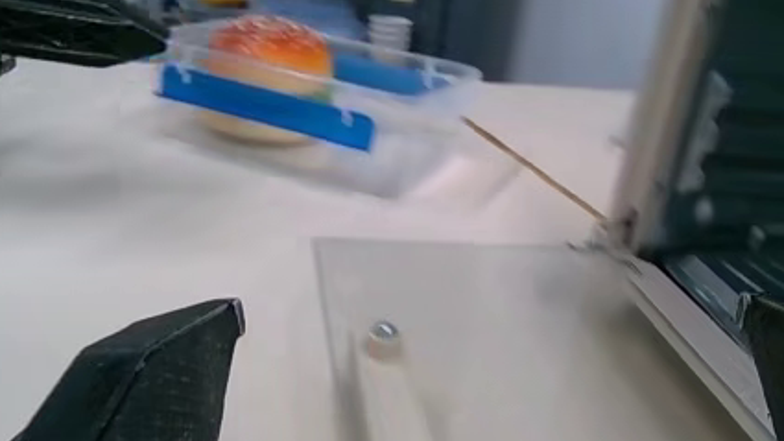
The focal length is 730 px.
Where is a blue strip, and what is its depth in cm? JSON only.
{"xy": [279, 109], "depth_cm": 42.1}
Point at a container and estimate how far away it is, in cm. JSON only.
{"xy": [382, 122], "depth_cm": 43.8}
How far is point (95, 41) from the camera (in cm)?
34.1
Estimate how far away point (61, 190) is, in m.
0.389
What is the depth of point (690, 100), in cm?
31.5
